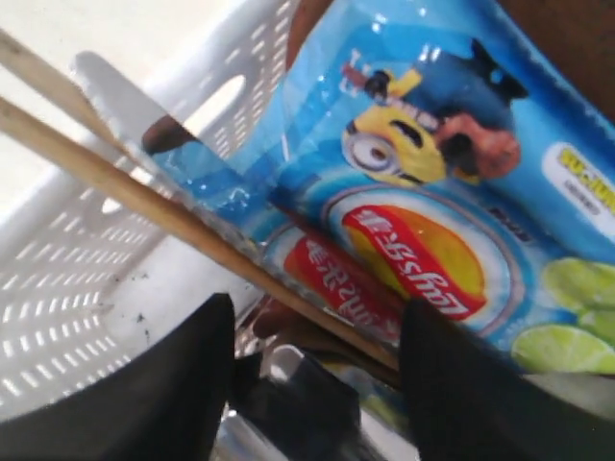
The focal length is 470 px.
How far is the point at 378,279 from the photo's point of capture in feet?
0.457

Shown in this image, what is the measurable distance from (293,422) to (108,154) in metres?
0.076

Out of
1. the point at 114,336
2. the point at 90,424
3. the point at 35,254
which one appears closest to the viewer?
the point at 90,424

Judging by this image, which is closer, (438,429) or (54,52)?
(438,429)

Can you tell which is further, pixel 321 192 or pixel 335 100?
pixel 321 192

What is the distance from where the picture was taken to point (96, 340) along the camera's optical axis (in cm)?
16.5

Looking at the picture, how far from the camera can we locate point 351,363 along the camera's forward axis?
134mm

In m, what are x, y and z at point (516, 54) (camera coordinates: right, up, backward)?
(0.037, 0.028, -0.085)

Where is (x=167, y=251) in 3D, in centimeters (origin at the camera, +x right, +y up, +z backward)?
(-5.4, -1.5, -18.3)

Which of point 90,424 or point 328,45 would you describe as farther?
point 328,45

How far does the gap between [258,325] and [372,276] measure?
0.036 meters

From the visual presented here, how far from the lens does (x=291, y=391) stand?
0.118 metres

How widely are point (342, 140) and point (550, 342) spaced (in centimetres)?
7.4

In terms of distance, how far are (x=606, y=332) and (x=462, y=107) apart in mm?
65

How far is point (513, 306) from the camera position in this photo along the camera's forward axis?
12.0 cm

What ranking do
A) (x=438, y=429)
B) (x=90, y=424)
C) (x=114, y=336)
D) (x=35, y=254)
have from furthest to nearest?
(x=114, y=336)
(x=35, y=254)
(x=438, y=429)
(x=90, y=424)

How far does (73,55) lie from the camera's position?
18.8cm

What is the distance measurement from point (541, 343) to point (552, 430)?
0.066 meters

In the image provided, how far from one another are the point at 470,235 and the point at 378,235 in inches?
0.99

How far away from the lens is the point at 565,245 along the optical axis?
0.322 ft

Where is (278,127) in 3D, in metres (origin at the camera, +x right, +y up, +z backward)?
(-0.007, 0.022, -0.121)

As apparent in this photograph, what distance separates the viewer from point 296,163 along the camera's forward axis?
121mm

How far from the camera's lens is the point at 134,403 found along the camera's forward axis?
0.223ft
